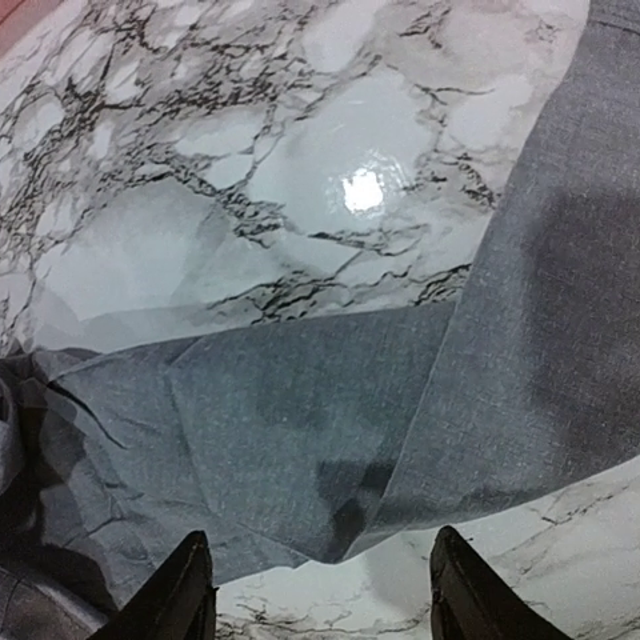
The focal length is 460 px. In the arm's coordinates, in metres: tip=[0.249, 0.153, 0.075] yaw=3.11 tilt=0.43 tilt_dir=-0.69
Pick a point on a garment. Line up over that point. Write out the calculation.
Garment: at (311, 439)
Spot straight below the gripper: (363, 475)
Error right in the image ≈ -0.015 m
Error up in the image ≈ 0.012 m
Image right, in the arm's axes = (cos(yaw), sin(yaw)) = (cos(3.11), sin(3.11)) = (-1.000, 0.032)
Image up, in the arm's axes = (-sin(yaw), cos(yaw)) = (-0.032, -1.000)
Move = error right × image right + error up × image up = -0.015 × (-1.000, 0.032) + 0.012 × (-0.032, -1.000) = (0.015, -0.012) m
Target = tip + move = (0.249, 0.153) + (0.015, -0.012) = (0.264, 0.141) m
Distance to move = √(0.015² + (-0.012)²) = 0.019 m
Lined up before moving (within 0.02 m)? 0.019 < 0.02, so yes
